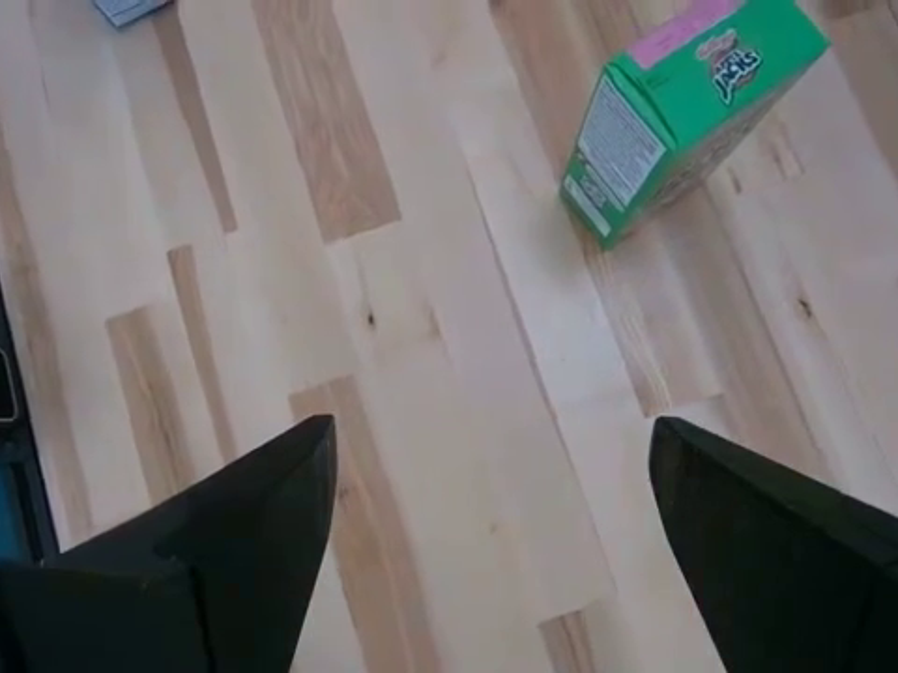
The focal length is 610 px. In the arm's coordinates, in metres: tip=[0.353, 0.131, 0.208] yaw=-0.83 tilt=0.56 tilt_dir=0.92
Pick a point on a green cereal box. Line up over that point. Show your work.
Green cereal box: pixel (689, 86)
Spot straight below the gripper: (505, 452)
Offset right in the image ≈ 0.067 m
Offset up in the image ≈ 0.128 m
Image right, in the arm's axes = (cos(yaw), sin(yaw)) = (cos(-0.83), sin(-0.83)) = (0.675, -0.738)
Image up, in the arm's axes = (-sin(yaw), cos(yaw)) = (0.738, 0.675)
Move = offset right × image right + offset up × image up = 0.067 × (0.675, -0.738) + 0.128 × (0.738, 0.675) = (0.140, 0.037) m
Goal = tip + move = (0.353, 0.131) + (0.140, 0.037) = (0.493, 0.168) m
Distance to move = √(0.140² + 0.037²) = 0.145 m
Lined up to begin with (within 0.02 m)? 0.145 ≥ 0.02, so no
